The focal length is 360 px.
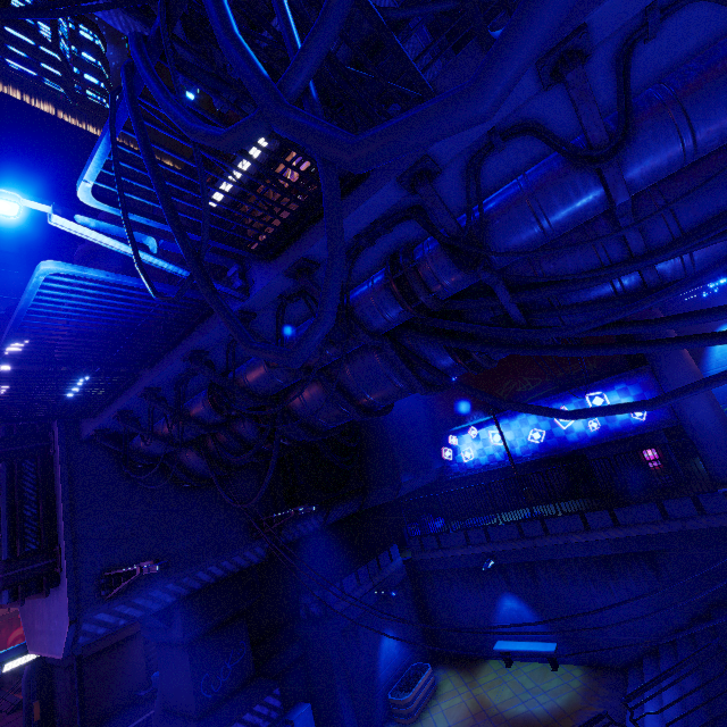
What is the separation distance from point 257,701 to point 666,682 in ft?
40.1

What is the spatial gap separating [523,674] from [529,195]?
58.6ft

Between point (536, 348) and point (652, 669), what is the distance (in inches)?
559

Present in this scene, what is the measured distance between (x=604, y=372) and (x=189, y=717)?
22.5 metres

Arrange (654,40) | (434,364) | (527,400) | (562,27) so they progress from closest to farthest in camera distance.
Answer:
1. (562,27)
2. (654,40)
3. (434,364)
4. (527,400)

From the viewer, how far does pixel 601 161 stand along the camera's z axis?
133 inches

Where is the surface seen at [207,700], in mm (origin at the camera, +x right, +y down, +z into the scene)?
(-4545, 9801, 10578)

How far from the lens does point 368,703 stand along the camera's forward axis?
44.6ft

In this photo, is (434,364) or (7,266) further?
(7,266)

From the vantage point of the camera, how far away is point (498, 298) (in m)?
5.06

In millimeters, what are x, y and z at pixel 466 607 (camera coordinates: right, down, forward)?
(4653, 11029, 16453)

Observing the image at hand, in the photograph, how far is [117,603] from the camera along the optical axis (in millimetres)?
9109

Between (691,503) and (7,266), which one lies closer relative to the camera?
(691,503)

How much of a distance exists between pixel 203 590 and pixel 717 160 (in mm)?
14677

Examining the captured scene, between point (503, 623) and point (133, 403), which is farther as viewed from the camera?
point (503, 623)

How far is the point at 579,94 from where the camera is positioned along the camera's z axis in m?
3.16

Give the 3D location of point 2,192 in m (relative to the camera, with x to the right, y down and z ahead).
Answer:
(-3.43, -1.62, 3.45)

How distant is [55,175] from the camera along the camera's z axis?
208 ft

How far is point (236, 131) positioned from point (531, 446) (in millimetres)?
22715

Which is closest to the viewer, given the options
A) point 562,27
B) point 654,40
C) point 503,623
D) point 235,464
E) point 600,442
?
point 562,27

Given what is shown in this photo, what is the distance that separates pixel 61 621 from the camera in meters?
8.57

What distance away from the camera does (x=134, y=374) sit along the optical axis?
7637mm

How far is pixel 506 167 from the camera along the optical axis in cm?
443
